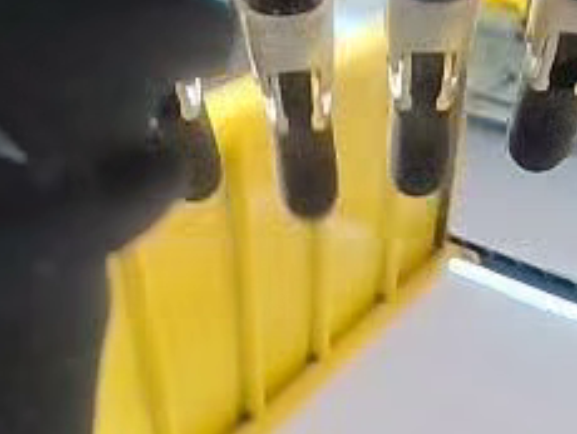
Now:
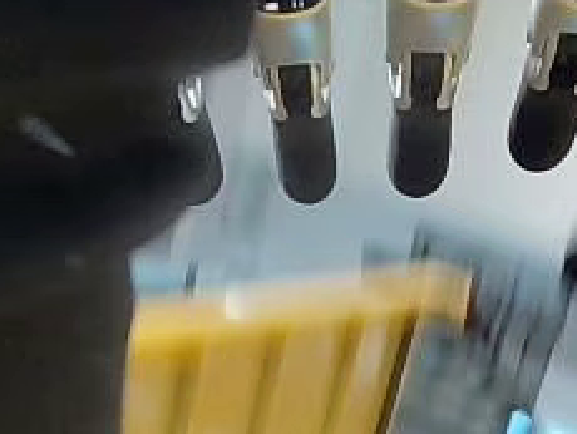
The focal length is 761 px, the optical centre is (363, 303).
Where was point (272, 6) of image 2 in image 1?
on the gripper
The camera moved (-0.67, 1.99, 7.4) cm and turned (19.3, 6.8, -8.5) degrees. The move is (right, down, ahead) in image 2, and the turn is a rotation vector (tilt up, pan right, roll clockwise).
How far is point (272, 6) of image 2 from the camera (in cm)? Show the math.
Same point in image 1: it moves with the camera, so can't triangulate
Depth by eye ≈ 15.2 cm
